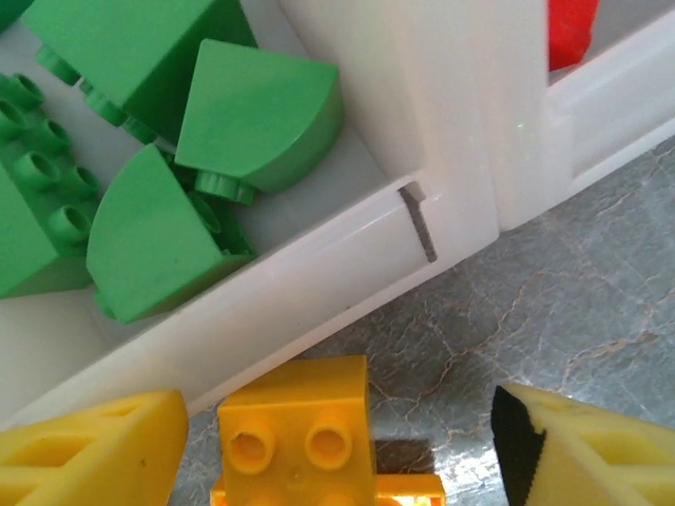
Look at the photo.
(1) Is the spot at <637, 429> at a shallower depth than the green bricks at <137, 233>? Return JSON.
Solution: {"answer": true}
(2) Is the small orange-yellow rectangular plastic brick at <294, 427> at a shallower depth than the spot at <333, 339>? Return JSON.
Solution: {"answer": true}
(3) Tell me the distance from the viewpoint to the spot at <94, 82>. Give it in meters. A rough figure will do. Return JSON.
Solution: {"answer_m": 0.09}
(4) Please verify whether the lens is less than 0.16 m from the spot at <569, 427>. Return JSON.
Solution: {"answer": true}
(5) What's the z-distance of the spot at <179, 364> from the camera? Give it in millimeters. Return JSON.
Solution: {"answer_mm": 88}
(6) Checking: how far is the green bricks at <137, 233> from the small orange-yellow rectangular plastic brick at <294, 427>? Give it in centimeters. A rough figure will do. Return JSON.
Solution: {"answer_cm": 5}
